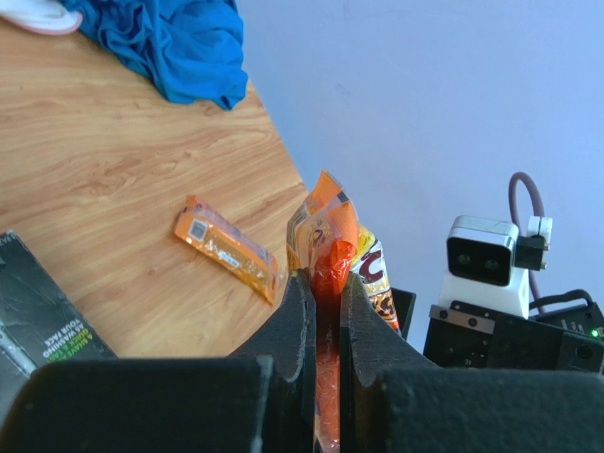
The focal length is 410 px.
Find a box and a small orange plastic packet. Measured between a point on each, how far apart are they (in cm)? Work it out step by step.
Box: at (6, 326), depth ≈ 25.8 cm
Small orange plastic packet: at (204, 230), depth ≈ 49.0 cm
Offset across the image ≈ 8.2 cm
Depth offset = 49.0 - 25.8 = 23.2 cm
Straight-line distance = √(offset across the image² + depth offset²) = √(8.2² + 23.2²) = 24.6 cm
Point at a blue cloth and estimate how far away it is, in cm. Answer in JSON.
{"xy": [173, 38], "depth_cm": 54.0}
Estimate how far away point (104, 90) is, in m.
0.459
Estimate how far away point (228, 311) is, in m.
0.504
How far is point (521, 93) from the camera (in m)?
0.675
